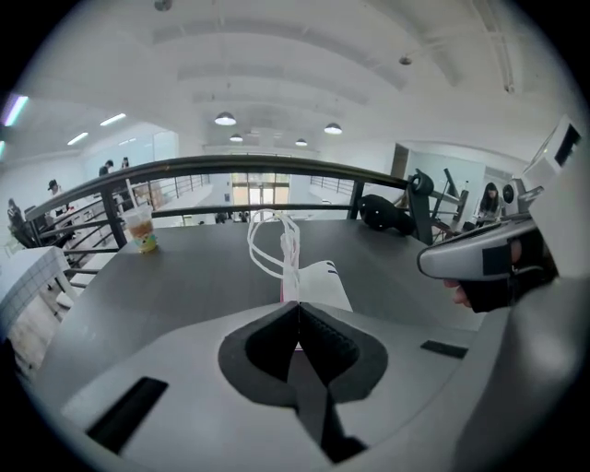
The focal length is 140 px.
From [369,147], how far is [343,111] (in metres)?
1.710

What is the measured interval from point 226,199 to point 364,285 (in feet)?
25.289

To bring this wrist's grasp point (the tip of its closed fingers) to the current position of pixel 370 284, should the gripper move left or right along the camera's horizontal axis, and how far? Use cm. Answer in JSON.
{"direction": "right", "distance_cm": 16.1}

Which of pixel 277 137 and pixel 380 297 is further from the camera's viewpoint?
pixel 277 137

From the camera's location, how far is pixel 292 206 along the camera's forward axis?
73.0 cm

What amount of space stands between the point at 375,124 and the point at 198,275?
18.269 feet

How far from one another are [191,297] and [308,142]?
746.2cm

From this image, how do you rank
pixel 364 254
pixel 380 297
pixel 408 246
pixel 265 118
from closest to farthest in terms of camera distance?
1. pixel 380 297
2. pixel 364 254
3. pixel 408 246
4. pixel 265 118

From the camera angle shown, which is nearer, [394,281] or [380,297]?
[380,297]

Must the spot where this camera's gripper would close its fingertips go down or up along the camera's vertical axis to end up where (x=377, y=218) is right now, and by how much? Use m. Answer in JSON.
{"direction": "up", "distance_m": 0.119}

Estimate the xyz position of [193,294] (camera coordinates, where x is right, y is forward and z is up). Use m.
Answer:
(-0.201, 0.221, -0.117)

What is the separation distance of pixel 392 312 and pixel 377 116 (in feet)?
17.807

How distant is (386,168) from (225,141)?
656.0cm

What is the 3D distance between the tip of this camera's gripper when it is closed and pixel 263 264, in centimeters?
24.0

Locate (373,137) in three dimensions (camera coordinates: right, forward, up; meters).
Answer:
(2.573, 3.791, 3.228)

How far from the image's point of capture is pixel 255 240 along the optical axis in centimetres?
44.1

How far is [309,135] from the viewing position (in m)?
5.692

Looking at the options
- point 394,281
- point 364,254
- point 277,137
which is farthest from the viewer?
point 277,137

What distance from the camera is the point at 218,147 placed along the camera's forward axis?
535.2 centimetres

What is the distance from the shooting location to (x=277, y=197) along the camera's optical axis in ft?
24.915

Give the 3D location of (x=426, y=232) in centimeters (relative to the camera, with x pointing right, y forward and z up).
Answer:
(93.1, 79.4, 0.8)

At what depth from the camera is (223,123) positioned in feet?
9.162

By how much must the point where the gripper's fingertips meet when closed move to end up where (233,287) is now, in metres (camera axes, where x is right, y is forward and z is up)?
(-0.135, 0.146, -0.054)

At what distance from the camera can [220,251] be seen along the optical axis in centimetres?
36.2

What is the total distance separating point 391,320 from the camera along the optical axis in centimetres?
20.3

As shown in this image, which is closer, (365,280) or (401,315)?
(401,315)

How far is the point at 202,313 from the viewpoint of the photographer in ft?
0.625
